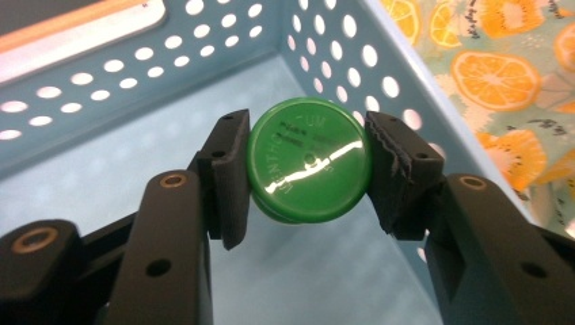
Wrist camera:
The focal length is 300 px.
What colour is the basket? Light blue.
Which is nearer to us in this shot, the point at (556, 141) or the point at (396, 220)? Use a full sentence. Comparing the point at (556, 141) and the point at (396, 220), the smaller distance from the camera belongs to the point at (396, 220).
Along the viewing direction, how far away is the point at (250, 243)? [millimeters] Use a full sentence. Seen from the camera, the point at (250, 243) lies at a depth of 159 mm.
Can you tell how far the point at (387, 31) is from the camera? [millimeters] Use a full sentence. From the lens, the point at (387, 31) is about 103 mm away.
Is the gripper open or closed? It is closed on a round object.
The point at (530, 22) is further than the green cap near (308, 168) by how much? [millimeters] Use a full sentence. The depth gap between the green cap near (308, 168) and the farther point at (530, 22) is 119 mm.
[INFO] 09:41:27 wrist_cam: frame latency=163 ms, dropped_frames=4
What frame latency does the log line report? 163 ms.
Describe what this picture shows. A dark gripper holds a round green object above a light blue basket with holes in its sides, next to a cloth printed with orange slices.
